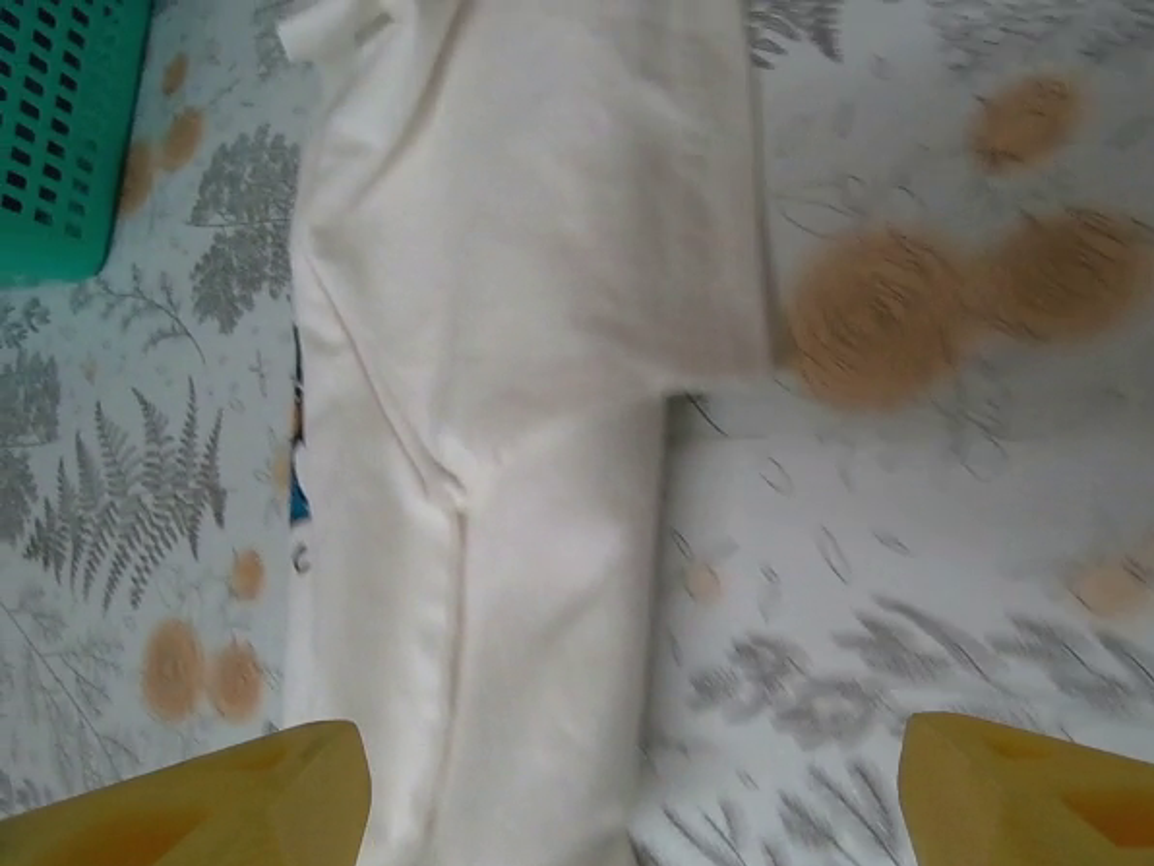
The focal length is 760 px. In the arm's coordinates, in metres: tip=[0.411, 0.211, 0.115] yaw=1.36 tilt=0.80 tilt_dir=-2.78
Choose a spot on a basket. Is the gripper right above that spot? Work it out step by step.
Basket: pixel (70, 53)
Spot straight below the gripper: (835, 687)
Error right in the picture ≈ -0.310 m
Error up in the picture ≈ 0.272 m
Picture right, in the arm's axes = (cos(yaw), sin(yaw)) = (cos(1.36), sin(1.36)) = (0.209, 0.978)
Picture up, in the arm's axes = (-sin(yaw), cos(yaw)) = (-0.978, 0.209)
Move = error right * picture right + error up * picture up = -0.310 * (0.209, 0.978) + 0.272 * (-0.978, 0.209) = (-0.331, -0.246) m
Goal = tip + move = (0.411, 0.211) + (-0.331, -0.246) = (0.080, -0.035) m
Length of the move = sqrt((-0.331)^2 + (-0.246)^2) = 0.412 m
Lined up (within 0.02 m)? 0.412 >= 0.02, so no
